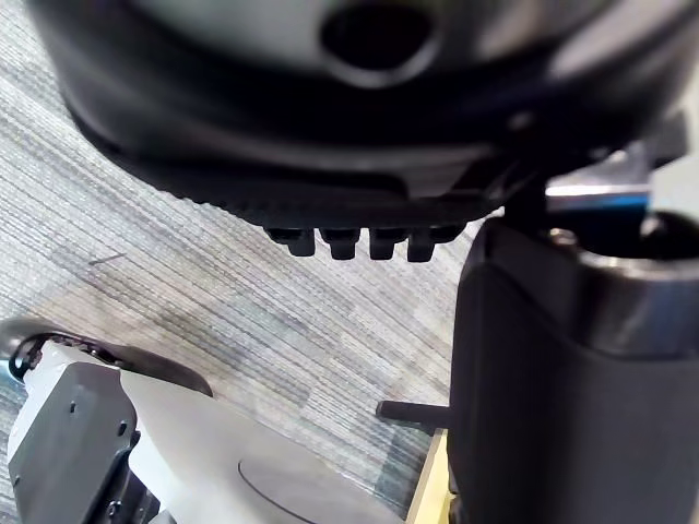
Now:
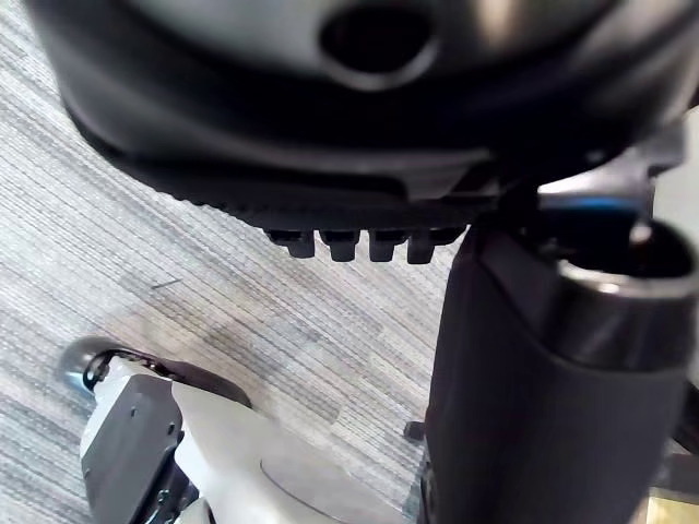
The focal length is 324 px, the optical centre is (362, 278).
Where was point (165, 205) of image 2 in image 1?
[104, 169]
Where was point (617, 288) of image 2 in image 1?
moved
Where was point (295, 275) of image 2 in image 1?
[258, 250]
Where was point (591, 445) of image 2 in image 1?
moved
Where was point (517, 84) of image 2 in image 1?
on the gripper
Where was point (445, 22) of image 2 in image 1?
on the gripper
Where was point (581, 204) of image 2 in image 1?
moved
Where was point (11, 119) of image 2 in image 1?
out of view
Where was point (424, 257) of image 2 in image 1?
on the gripper
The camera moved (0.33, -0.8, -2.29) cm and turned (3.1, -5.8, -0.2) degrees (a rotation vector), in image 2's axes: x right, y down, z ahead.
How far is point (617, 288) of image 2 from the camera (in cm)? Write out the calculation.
Match in image 1: it moved, so can't triangulate
Depth ≈ 4.1 cm
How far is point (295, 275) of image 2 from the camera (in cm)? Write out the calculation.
Match in image 1: (258, 250)
Lens distortion: small
Corrected for the turn = (258, 250) rotated by (-3.1, 5.8, 0.2) degrees = (293, 268)
Parallax in y = 268 − 275 = -7 px, too small to triangulate
Depth ≈ 40.9 cm
